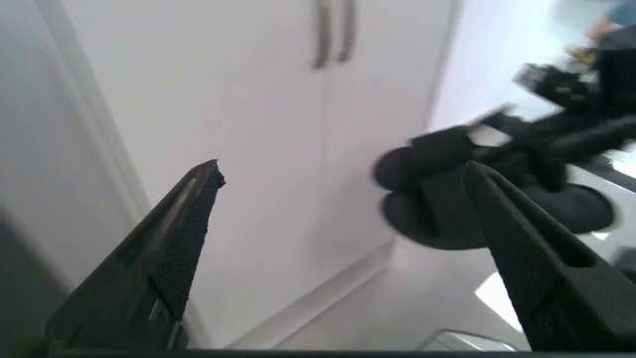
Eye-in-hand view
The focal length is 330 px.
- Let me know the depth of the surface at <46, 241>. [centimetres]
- approx. 35.4 cm
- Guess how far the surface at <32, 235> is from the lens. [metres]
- approx. 0.343 m
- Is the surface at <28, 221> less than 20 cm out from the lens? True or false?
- false
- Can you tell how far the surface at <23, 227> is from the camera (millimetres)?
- approx. 333 mm
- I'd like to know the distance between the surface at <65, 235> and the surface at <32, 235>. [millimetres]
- approx. 29 mm
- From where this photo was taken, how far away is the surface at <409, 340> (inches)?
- approx. 23.1 in
